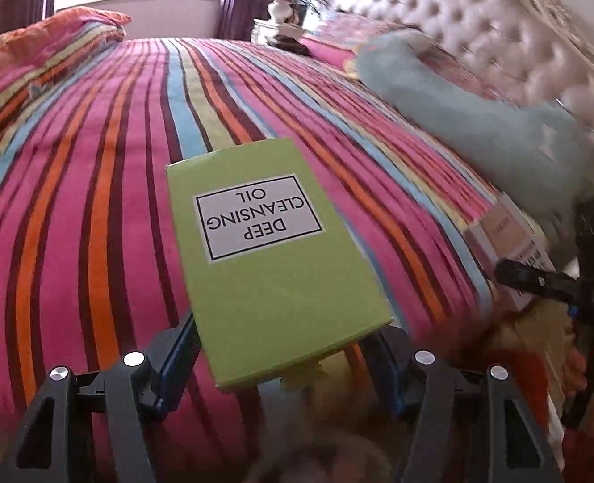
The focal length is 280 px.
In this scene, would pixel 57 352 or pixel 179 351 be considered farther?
pixel 57 352

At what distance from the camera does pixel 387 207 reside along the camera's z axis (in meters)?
0.306

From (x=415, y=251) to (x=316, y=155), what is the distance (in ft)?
0.586

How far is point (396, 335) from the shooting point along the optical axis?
0.088 metres

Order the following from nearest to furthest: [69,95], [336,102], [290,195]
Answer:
1. [290,195]
2. [69,95]
3. [336,102]

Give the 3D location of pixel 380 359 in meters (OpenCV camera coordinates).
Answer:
(0.028, 0.039, 0.082)

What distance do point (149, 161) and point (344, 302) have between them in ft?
0.884

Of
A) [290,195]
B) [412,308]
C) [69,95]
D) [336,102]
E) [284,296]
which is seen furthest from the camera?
[336,102]

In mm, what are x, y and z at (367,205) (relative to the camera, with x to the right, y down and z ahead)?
(78, -40, 297)

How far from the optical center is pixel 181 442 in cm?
11.6

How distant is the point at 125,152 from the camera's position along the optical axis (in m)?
0.259

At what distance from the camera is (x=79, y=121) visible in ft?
0.937

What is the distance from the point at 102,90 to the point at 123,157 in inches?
12.20

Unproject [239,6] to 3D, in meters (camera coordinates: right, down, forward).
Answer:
(-0.510, -2.301, 1.901)

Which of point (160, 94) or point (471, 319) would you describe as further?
point (160, 94)

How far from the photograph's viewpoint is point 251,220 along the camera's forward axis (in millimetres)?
90

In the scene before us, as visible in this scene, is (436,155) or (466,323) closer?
(466,323)

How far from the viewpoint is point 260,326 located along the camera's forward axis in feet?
0.229

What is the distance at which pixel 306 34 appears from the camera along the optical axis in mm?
1295

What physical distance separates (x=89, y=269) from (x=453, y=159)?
2.225 feet

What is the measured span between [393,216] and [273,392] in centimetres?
22.6

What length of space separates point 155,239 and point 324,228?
0.503 feet

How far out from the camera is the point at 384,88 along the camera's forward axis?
31.06 inches
